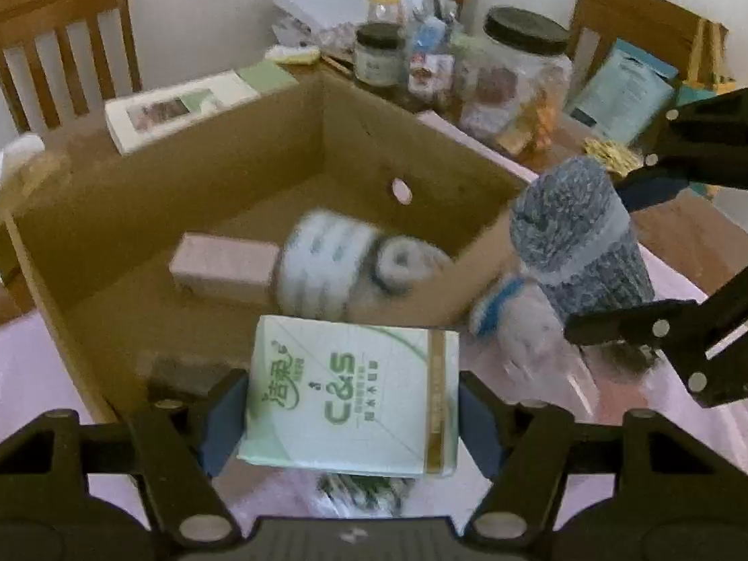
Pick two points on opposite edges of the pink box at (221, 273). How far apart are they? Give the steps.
Physical size ~ 4.8 cm
Opposite edges: (218, 298), (228, 236)
Apparent size = sqrt((228 - 218)**2 + (298 - 236)**2) = 63 px
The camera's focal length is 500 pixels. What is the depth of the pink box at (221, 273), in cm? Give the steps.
Depth = focal length * physical size / apparent size = 500 * 4.8 / 63 = 38.1 cm
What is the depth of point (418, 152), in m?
0.380
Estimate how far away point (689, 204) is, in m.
0.490
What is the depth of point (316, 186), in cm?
47.0
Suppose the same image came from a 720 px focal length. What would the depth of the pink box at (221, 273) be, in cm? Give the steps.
Depth = focal length * physical size / apparent size = 720 * 4.8 / 63 = 54.9 cm
